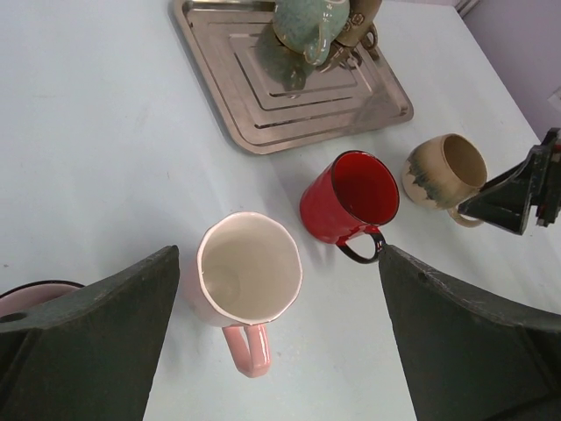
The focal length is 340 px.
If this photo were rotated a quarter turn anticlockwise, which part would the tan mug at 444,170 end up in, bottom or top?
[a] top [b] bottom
a

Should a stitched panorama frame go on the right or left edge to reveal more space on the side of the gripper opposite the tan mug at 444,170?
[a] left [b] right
a

